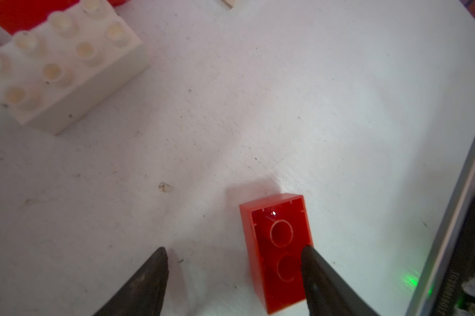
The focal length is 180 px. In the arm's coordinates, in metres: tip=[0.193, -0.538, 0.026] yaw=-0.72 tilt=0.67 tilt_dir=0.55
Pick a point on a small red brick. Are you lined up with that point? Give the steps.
Small red brick: pixel (276, 249)
Where the gripper would land, going straight down: (225, 252)
Error right in the image ≈ 0.022 m
Error up in the image ≈ 0.005 m
Image right, in the arm's axes = (cos(yaw), sin(yaw)) = (cos(-0.72), sin(-0.72)) = (0.752, -0.659)
Image up, in the arm's axes = (-sin(yaw), cos(yaw)) = (0.659, 0.752)
Move = error right · image right + error up · image up = 0.022 · (0.752, -0.659) + 0.005 · (0.659, 0.752) = (0.020, -0.011) m
Target = tip + move = (0.193, -0.538) + (0.020, -0.011) = (0.213, -0.549) m
Distance to move = √(0.020² + (-0.011)²) = 0.023 m
Lined up (within 0.02 m)? 0.023 ≥ 0.02, so no
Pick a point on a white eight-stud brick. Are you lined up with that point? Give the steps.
White eight-stud brick: pixel (57, 72)
Where the gripper would land, going straight down: (225, 252)
Error right in the image ≈ -0.083 m
Error up in the image ≈ 0.084 m
Image right, in the arm's axes = (cos(yaw), sin(yaw)) = (cos(-0.72), sin(-0.72)) = (0.752, -0.659)
Image up, in the arm's axes = (-sin(yaw), cos(yaw)) = (0.659, 0.752)
Move = error right · image right + error up · image up = -0.083 · (0.752, -0.659) + 0.084 · (0.659, 0.752) = (-0.007, 0.118) m
Target = tip + move = (0.193, -0.538) + (-0.007, 0.118) = (0.186, -0.420) m
Distance to move = √((-0.007)² + 0.118²) = 0.118 m
Lined up (within 0.02 m)? 0.118 ≥ 0.02, so no
